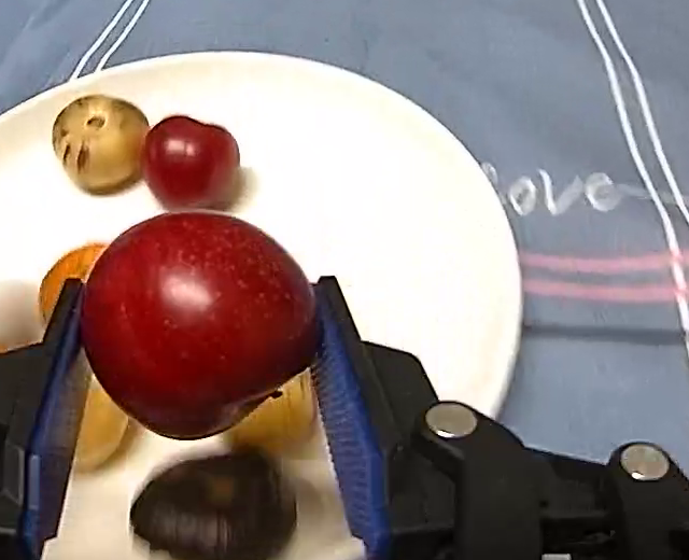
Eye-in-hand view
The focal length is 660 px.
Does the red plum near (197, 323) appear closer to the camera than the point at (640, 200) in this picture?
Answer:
yes
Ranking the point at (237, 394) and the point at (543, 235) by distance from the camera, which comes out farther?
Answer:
The point at (543, 235) is further away.
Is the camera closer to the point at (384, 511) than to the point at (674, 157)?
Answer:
yes
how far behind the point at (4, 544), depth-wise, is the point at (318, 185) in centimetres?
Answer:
That's about 22.0 centimeters.
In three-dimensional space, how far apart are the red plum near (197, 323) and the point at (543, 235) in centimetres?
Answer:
Estimated: 20.5 centimeters.
